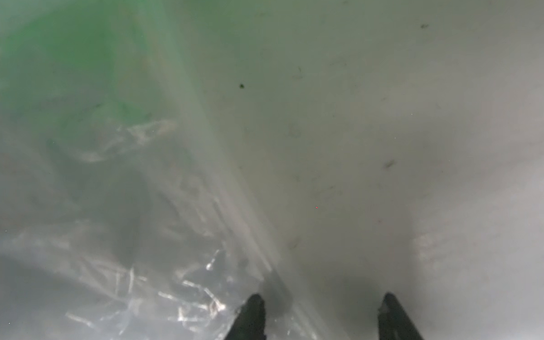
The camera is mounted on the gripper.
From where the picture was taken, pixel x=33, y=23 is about ninety-eight millimetres away.
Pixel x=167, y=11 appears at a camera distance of ninety millimetres.
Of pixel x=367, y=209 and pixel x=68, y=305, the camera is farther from pixel x=68, y=305.
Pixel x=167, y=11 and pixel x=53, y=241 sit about seventy-eight millimetres from each other.
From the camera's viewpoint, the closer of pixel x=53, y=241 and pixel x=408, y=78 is pixel x=408, y=78.
